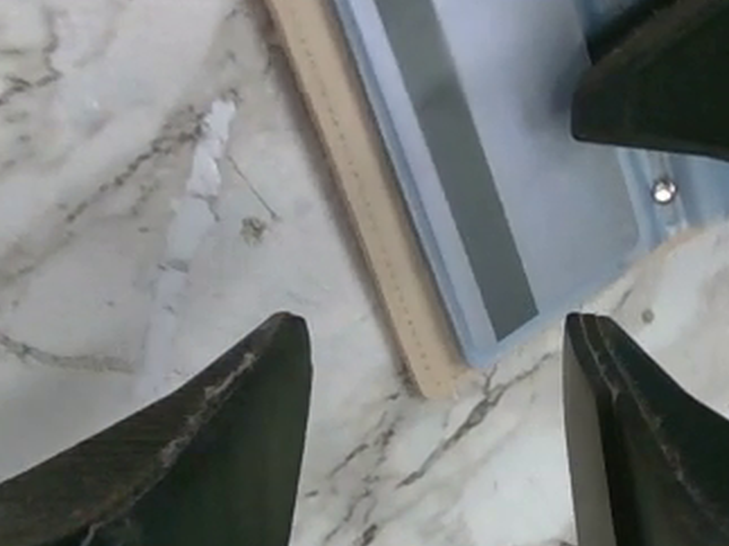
Is the spot at [628, 368] at a shallower depth than the pale card near [527, 145]? Answer: Yes.
From this vantage point, how far off is the card holder near [583, 23]? Answer: It's about 21.6 centimeters away.
At what distance from the camera does the spot at [305, 37] appear? Answer: 19.4 centimeters.
Depth check: which is nearer the camera, the spot at [463, 404] or the spot at [116, 91]? Answer: The spot at [116, 91] is in front.
How far into the scene is the spot at [495, 296], counting from the camera? Answer: Estimated at 21.8 centimeters.
Give me the direct distance from the pale card near [527, 145] to the spot at [116, 91]. Answer: 8.7 centimeters or so.
What's the depth of the spot at [624, 511] in this frame? Answer: Its depth is about 9.7 centimeters.
